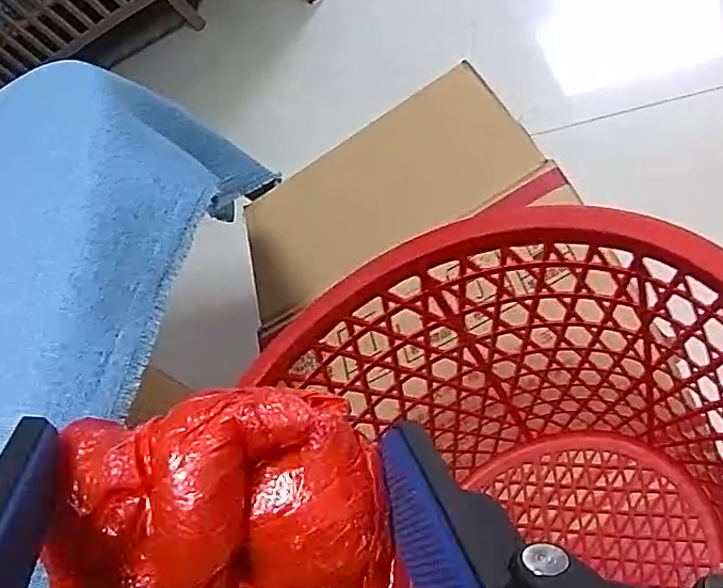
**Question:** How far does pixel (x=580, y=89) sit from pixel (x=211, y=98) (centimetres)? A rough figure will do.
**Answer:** 104 centimetres

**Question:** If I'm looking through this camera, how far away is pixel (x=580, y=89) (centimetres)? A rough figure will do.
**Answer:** 98 centimetres

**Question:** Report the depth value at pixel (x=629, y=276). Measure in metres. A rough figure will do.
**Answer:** 0.21 metres

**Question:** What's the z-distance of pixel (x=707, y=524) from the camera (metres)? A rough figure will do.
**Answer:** 0.24 metres

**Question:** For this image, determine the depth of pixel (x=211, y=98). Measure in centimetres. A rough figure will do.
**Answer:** 166 centimetres

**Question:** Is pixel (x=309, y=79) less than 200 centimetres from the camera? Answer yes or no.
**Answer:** Yes

